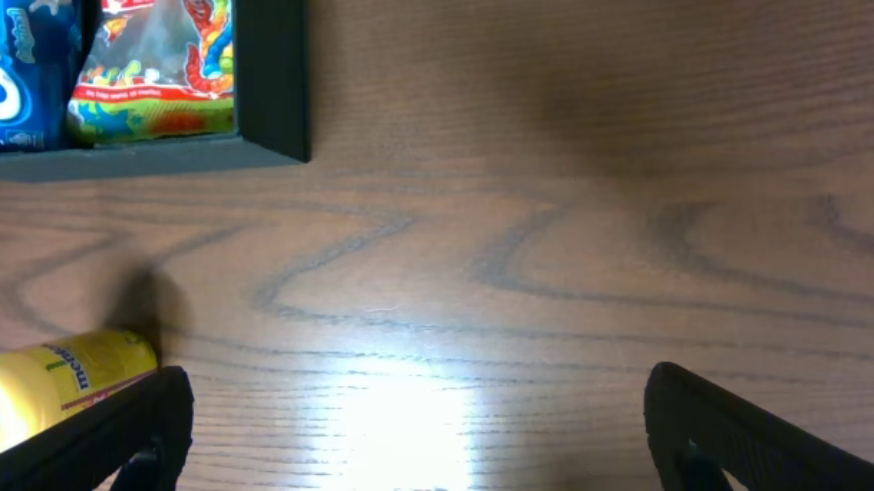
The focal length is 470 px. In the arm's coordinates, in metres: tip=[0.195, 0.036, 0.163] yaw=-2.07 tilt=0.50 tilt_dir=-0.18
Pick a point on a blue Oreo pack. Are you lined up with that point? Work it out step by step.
Blue Oreo pack: at (33, 52)
Spot straight below the gripper: (462, 304)
Gap right in the image ≈ -0.243 m
Gap up in the image ≈ 0.142 m
Image right, in the arm's axes = (cos(yaw), sin(yaw)) = (cos(-2.07), sin(-2.07)) = (-0.479, -0.878)
Image up, in the arm's axes = (-sin(yaw), cos(yaw)) = (0.878, -0.479)
Move = gap right × image right + gap up × image up = -0.243 × (-0.479, -0.878) + 0.142 × (0.878, -0.479) = (0.241, 0.145) m
Goal = tip + move = (0.195, 0.036) + (0.241, 0.145) = (0.436, 0.181) m
Length of the move = √(0.241² + 0.145²) = 0.281 m
Lined up (within 0.02 m)? 0.281 ≥ 0.02, so no
